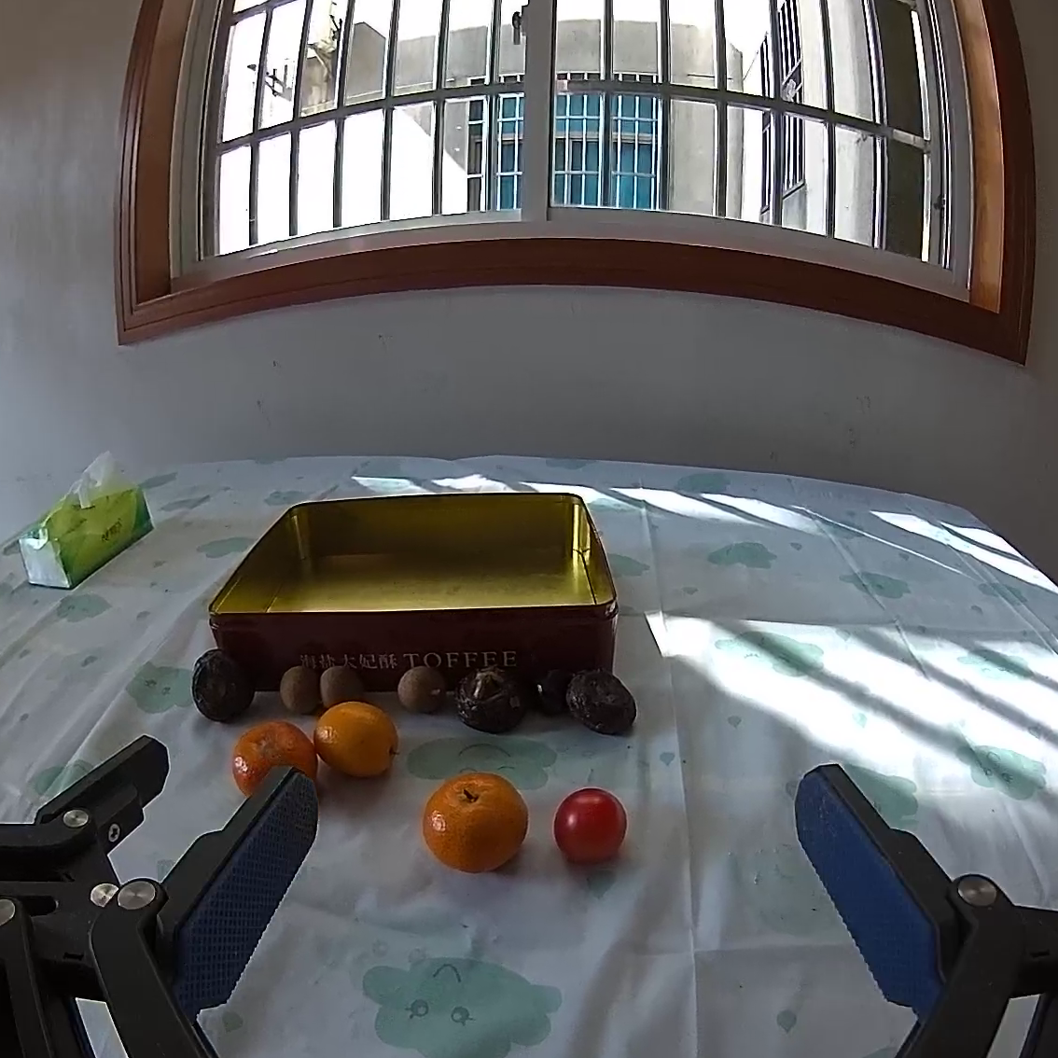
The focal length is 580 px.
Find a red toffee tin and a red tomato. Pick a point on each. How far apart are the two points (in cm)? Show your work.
Red toffee tin: pixel (412, 629), depth ≈ 29.2 cm
Red tomato: pixel (590, 825), depth ≈ 20.8 cm
Offset across the image ≈ 11.3 cm
Depth offset = 29.2 - 20.8 = 8.4 cm
Straight-line distance = √(offset across the image² + depth offset²) = √(11.3² + 8.4²) = 14.1 cm
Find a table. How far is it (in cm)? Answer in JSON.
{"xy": [888, 624], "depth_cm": 37.7}
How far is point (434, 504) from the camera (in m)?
0.440
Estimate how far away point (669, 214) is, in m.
0.692
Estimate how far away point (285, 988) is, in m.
0.156
